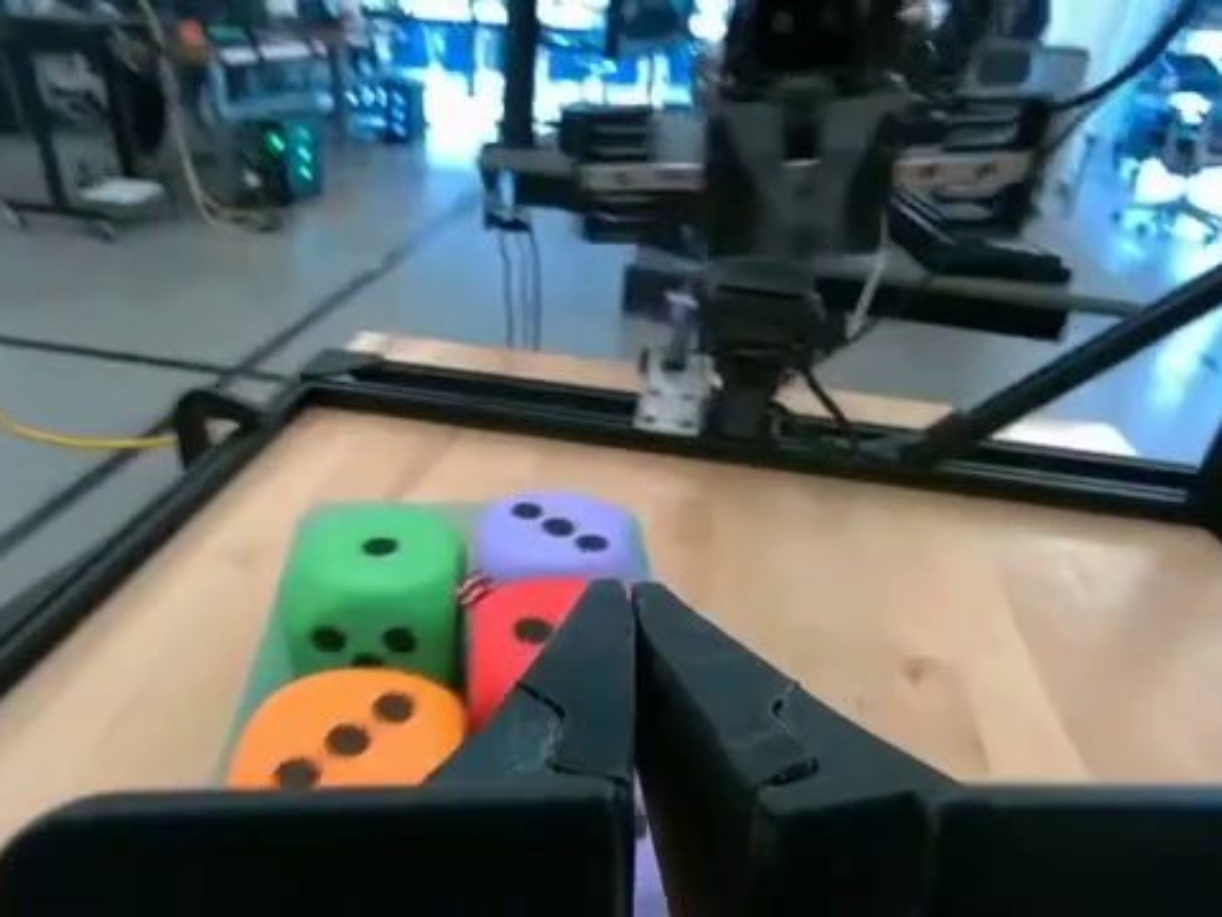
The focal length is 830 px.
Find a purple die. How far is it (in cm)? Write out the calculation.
Location: (548, 533)
Edges: (476, 538), (634, 535)
Size in pixels = √((634 − 476)² + (538 − 535)²) = 158 px
Actual size ≈ 8.0 cm
Depth = focal length × actual size / size in pixels = 830 × 8.0 / 158 = 42.0 cm
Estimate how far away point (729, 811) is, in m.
0.07
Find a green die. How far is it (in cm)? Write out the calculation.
Location: (367, 612)
Edges: (282, 587), (455, 596)
Size in pixels = √((455 − 282)² + (596 − 587)²) = 173 px
Actual size ≈ 8.0 cm
Depth = focal length × actual size / size in pixels = 830 × 8.0 / 173 = 38.4 cm
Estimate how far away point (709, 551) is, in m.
0.56
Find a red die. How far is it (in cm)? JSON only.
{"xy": [520, 612], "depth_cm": 36.4}
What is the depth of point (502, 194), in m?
1.13
